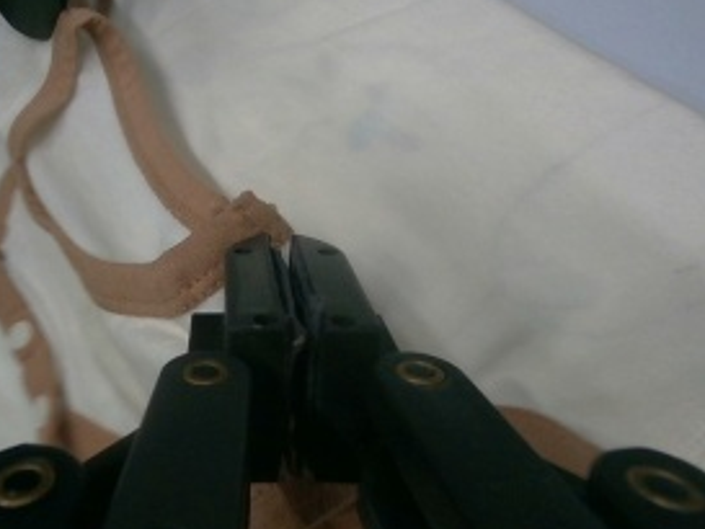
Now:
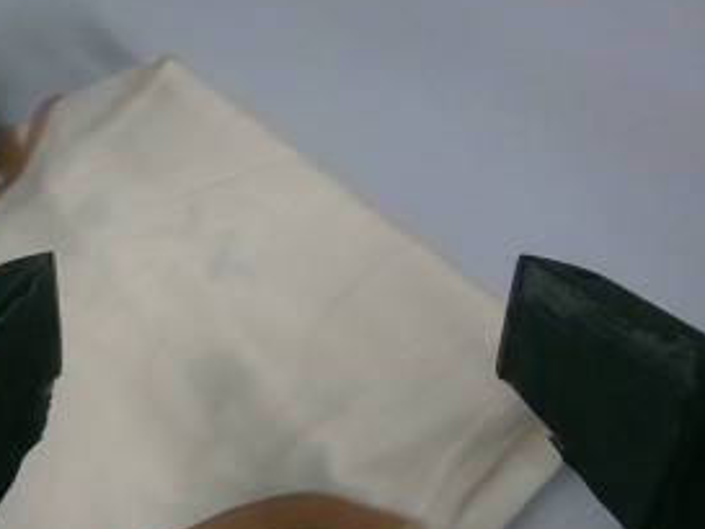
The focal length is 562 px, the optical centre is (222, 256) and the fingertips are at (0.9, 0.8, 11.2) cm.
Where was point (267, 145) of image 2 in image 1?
out of view
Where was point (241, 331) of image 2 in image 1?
[401, 220]
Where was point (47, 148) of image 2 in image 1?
out of view
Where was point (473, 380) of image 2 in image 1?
out of view
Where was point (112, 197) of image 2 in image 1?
[216, 45]
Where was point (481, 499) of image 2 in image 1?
out of view
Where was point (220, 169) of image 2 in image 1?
[359, 5]
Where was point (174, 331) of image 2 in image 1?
[310, 217]
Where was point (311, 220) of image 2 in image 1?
[494, 71]
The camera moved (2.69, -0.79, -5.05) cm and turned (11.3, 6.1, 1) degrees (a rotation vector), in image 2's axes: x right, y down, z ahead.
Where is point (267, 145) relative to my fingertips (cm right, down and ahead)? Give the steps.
In image 1: out of view, so can't triangulate
Depth by eye ≈ 28.0 cm
Right of the camera = (x − centre x) × depth ÷ focal length = (267 − 222) × 28.0 ÷ 562 = 2.2 cm
Down from the camera = (y − centre y) × depth ÷ focal length = (145 − 256) × 28.0 ÷ 562 = -5.5 cm
Offset = (right, down, depth) − fingertips = (2.2, -5.5, 28.0) − (0.9, 0.8, 11.2) = (1.3, -6.3, 16.8) cm
Would closing now pinch that exact spot? no
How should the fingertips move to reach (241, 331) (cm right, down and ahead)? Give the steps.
In image 1: (401, 220)
Lens distortion: small
Without the rotation = (401, 220) rotated by (-11.3, -6.1, -1) degrees = (338, 328)
Shift in x = 338 − 241 = 97 px
Pixels from centre = 338 − 222 = 116 px
Depth = (focal length × move right − pixels from centre × move ahead) ÷ shift = (562 × 2.69 − 116 × (-5.05)) ÷ 97 = (1511.78 − (-585.8)) ÷ 97 = 2097.58 ÷ 97 = 21.6 cm
Right of the camera = (x − centre x) × depth ÷ focal length = (241 − 222) × 21.6 ÷ 562 = 0.7 cm
Down from the camera = (y − centre y) × depth ÷ focal length = (331 − 256) × 21.6 ÷ 562 = 2.9 cm
Offset = (right, down, depth) − fingertips = (0.7, 2.9, 21.6) − (0.9, 0.8, 11.2) = (-0.2, 2.1, 10.4) cm
Would closing now pinch that exact spot? no
